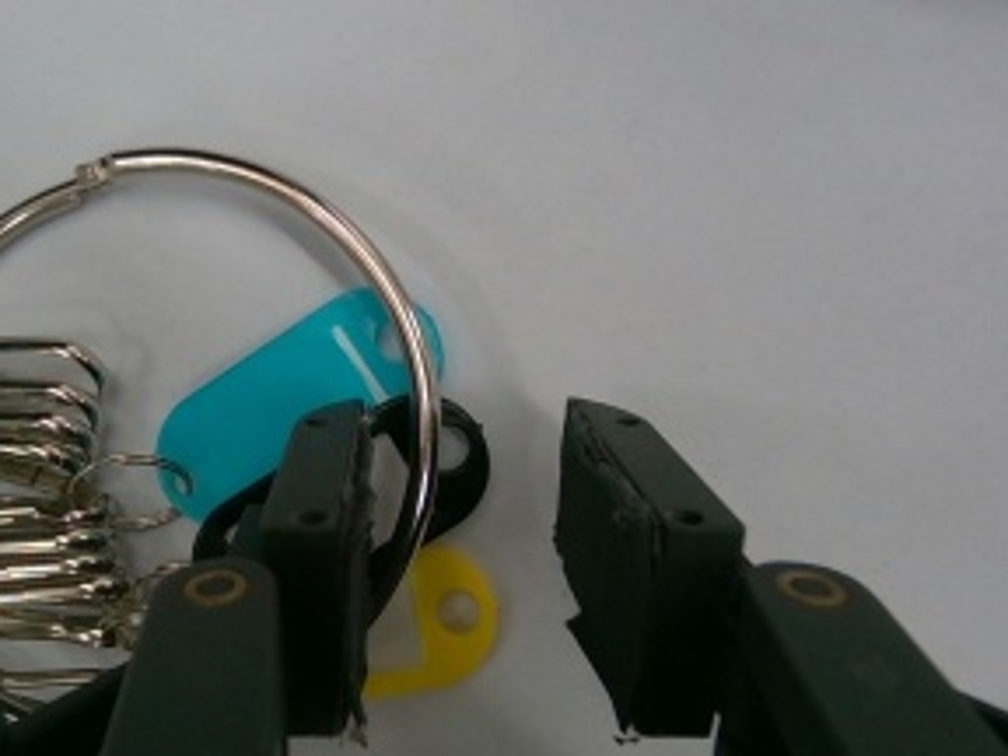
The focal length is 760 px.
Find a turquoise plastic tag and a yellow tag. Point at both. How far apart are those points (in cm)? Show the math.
Turquoise plastic tag: at (327, 362), depth ≈ 11.5 cm
Yellow tag: at (456, 610), depth ≈ 11.9 cm
Offset in the image plane ≈ 4.3 cm
Depth offset = 11.9 − 11.5 = 0.4 cm
Total distance = √(offset in the image plane² + depth offset²) = √(4.3² + 0.4²) = 4.3 cm
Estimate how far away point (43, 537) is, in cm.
11.3
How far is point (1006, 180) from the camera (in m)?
0.113
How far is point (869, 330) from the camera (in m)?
0.115
